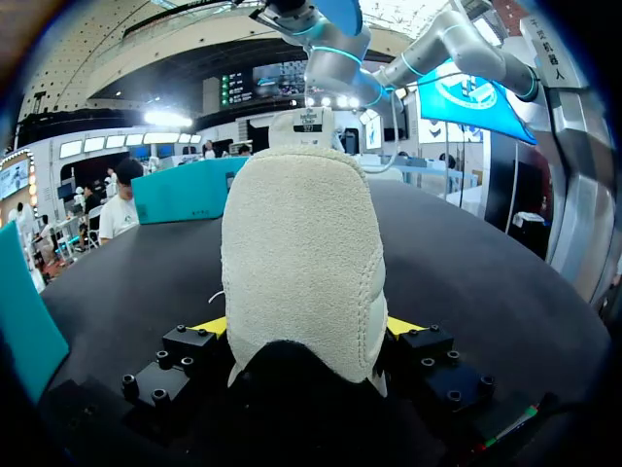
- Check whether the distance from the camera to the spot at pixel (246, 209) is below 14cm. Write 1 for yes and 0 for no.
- 1
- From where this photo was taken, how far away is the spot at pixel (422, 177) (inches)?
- Its depth is about 151.3in.
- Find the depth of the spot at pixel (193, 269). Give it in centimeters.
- Roughly 23.6cm.
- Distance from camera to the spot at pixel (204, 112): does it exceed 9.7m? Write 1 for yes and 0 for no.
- 0
